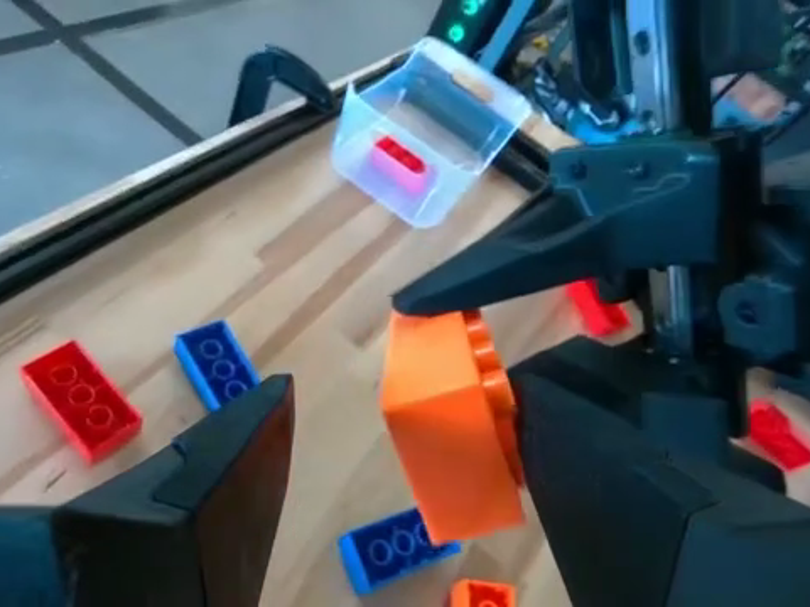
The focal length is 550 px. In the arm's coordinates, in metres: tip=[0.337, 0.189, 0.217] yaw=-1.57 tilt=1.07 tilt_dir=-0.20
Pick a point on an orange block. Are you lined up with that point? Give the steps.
Orange block: pixel (448, 395)
Going straight down, the gripper lands at: (413, 403)
Offset right in the image ≈ 0.005 m
Offset up in the image ≈ 0.000 m
Image right, in the arm's axes = (cos(yaw), sin(yaw)) = (cos(-1.57), sin(-1.57)) = (0.001, -1.000)
Image up, in the arm's axes = (-sin(yaw), cos(yaw)) = (1.000, 0.001)
Move = offset right × image right + offset up × image up = 0.005 × (0.001, -1.000) + 0.000 × (1.000, 0.001) = (0.000, -0.005) m
New position = tip + move = (0.337, 0.189) + (0.000, -0.005) = (0.337, 0.184) m
Length of the move = √(0.000² + (-0.005)²) = 0.005 m
Lined up (within 0.02 m)? 0.005 < 0.02, so yes
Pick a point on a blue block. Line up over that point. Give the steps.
Blue block: pixel (387, 548)
Going straight down, the gripper lands at: (413, 403)
Offset right in the image ≈ 0.080 m (measured parallel to the ground, though from here the point appears left of the landing spot)
Offset up in the image ≈ 0.037 m (measured parallel to the ground, though from here the point appears below the landing spot)
Image right, in the arm's axes = (cos(yaw), sin(yaw)) = (cos(-1.57), sin(-1.57)) = (0.001, -1.000)
Image up, in the arm's axes = (-sin(yaw), cos(yaw)) = (1.000, 0.001)
Move = offset right × image right + offset up × image up = 0.080 × (0.001, -1.000) + 0.037 × (1.000, 0.001) = (0.037, -0.080) m
New position = tip + move = (0.337, 0.189) + (0.037, -0.080) = (0.374, 0.109) m
Length of the move = √(0.037² + (-0.080)²) = 0.088 m
Lined up before moving (within 0.02 m)? 0.088 ≥ 0.02, so no
